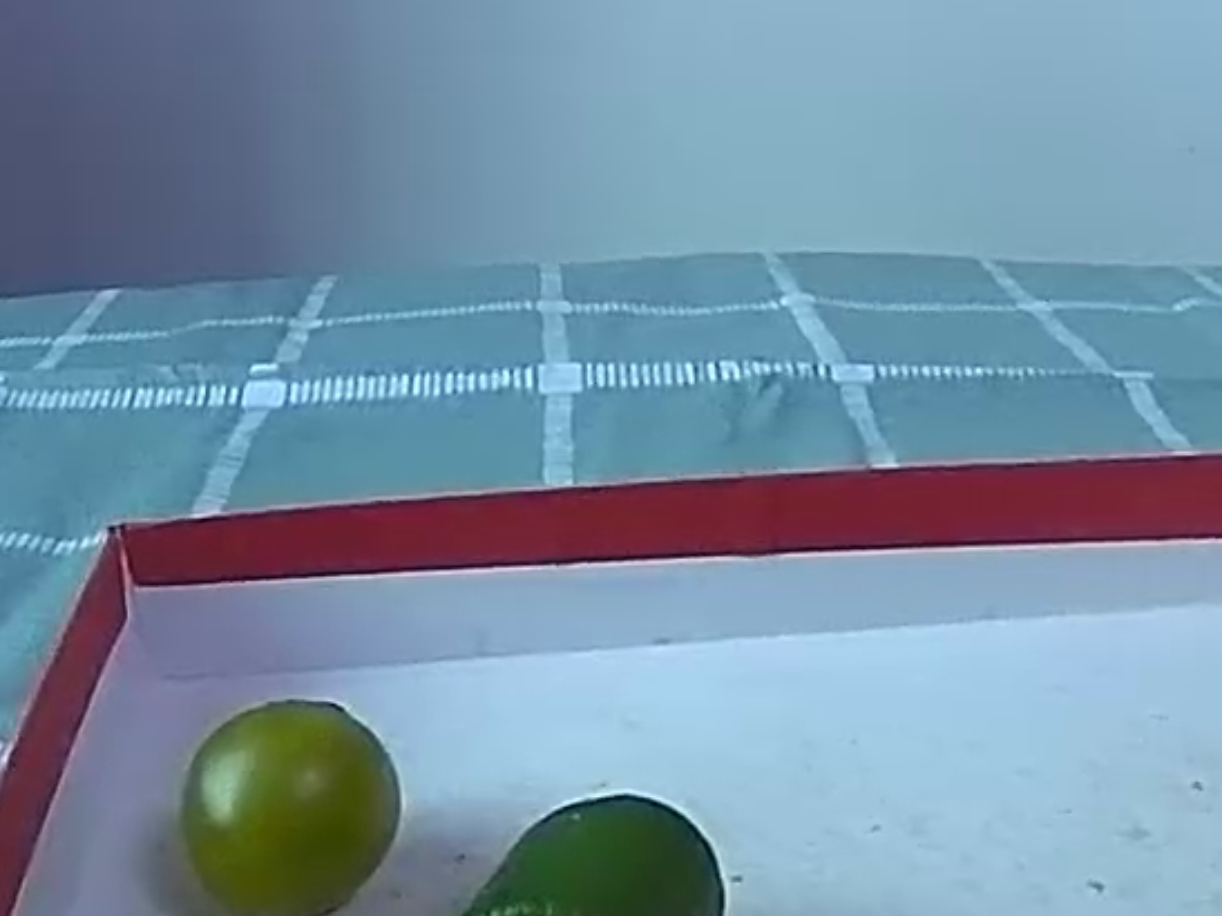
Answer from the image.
Does the right half of the photo contain more or less of the shallow red-edged box at column 1028, row 751 than the left half?

more

If you stood in front of the camera looking at it, would the green fruit at column 284, row 800 be on your left?

no

